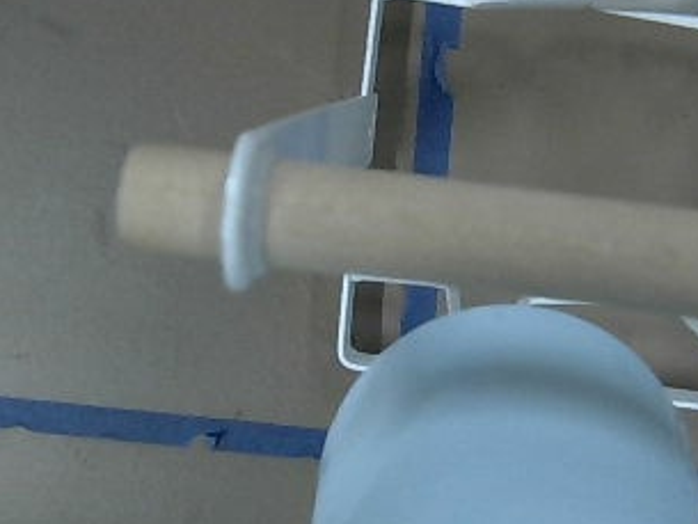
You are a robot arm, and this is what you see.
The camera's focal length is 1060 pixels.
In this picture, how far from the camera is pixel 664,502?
around 0.137m
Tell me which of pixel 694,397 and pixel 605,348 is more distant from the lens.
pixel 694,397
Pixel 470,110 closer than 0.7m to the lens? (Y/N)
Y
